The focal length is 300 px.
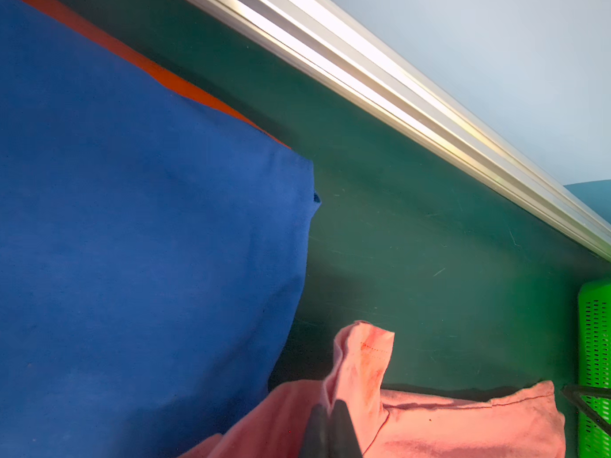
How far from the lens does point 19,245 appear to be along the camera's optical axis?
0.472 ft

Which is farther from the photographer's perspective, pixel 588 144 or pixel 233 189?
pixel 588 144

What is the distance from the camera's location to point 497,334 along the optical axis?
381 mm

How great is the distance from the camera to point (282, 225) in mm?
201

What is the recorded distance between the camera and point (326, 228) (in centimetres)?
27.1

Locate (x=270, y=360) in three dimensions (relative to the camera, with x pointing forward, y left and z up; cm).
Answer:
(19.1, 2.1, -7.8)

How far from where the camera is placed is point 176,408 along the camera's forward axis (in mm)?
167

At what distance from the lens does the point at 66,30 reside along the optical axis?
0.508 feet

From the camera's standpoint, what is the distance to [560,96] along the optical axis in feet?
0.844

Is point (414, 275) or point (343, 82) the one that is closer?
point (343, 82)

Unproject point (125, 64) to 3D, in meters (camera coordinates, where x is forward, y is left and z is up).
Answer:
(0.165, 0.093, 0.080)

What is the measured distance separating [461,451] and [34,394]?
384 mm

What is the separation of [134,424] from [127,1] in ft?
0.810

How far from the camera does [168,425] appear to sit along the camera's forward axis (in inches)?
6.52

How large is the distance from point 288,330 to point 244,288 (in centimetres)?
4.0

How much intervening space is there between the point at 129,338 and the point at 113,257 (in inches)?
1.55

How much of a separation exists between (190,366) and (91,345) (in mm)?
48

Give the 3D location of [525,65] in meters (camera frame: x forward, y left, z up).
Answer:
(0.236, -0.185, 0.128)

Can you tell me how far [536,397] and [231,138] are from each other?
52.9cm

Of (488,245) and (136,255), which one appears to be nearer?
(136,255)

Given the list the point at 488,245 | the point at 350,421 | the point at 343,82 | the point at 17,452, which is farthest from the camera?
the point at 488,245

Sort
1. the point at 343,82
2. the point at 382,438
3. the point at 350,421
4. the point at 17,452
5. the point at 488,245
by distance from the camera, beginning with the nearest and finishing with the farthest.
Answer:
the point at 350,421, the point at 17,452, the point at 343,82, the point at 382,438, the point at 488,245

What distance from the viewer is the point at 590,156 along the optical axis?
1.077ft
